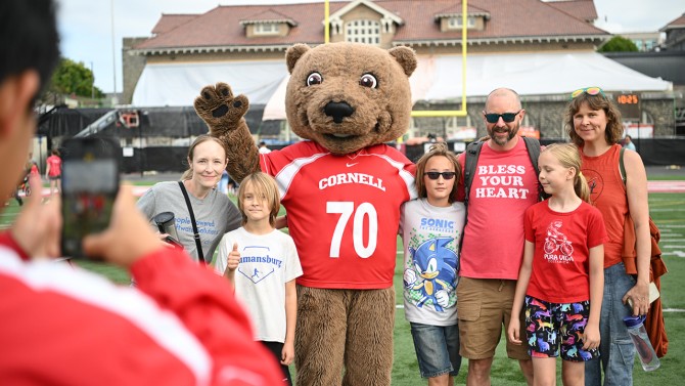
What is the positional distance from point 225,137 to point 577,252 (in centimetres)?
183

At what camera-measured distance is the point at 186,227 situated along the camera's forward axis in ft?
11.6

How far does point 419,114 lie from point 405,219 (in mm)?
11874

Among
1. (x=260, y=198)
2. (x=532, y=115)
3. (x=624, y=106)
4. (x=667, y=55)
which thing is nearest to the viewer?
(x=260, y=198)

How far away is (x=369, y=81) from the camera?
382cm

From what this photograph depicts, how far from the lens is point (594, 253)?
3.50 metres

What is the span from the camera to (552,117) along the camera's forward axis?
31812mm

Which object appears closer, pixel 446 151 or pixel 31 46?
pixel 31 46

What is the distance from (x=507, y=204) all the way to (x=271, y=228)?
3.93 ft

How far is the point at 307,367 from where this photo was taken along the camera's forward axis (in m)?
3.68

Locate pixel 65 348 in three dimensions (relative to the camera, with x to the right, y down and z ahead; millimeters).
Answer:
(-270, 152, 721)

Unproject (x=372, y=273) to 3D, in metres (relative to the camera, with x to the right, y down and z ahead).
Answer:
(0.15, 0.40, 3.69)

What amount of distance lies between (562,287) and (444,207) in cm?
72

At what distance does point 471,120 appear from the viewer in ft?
108

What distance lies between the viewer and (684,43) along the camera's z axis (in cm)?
5900

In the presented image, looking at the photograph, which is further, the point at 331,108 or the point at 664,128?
the point at 664,128

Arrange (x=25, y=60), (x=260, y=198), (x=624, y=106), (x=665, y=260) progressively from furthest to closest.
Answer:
(x=624, y=106) > (x=665, y=260) > (x=260, y=198) > (x=25, y=60)

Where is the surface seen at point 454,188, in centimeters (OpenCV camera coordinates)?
(59, -2, 388)

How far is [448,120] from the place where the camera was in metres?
35.1

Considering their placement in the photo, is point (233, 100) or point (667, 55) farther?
point (667, 55)

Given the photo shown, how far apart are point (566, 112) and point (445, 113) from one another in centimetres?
1382

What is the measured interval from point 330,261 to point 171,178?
2171 centimetres

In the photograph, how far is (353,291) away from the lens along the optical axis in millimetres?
3723
